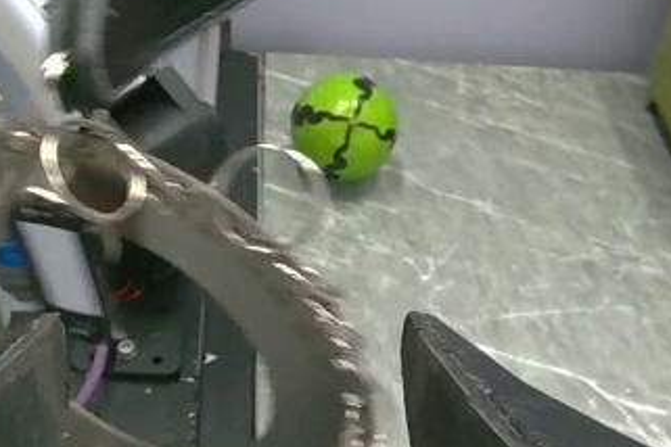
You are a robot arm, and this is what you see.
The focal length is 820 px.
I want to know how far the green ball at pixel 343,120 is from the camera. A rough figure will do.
Approximately 0.60 m.
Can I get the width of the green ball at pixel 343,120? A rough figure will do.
My estimate is 0.08 m.
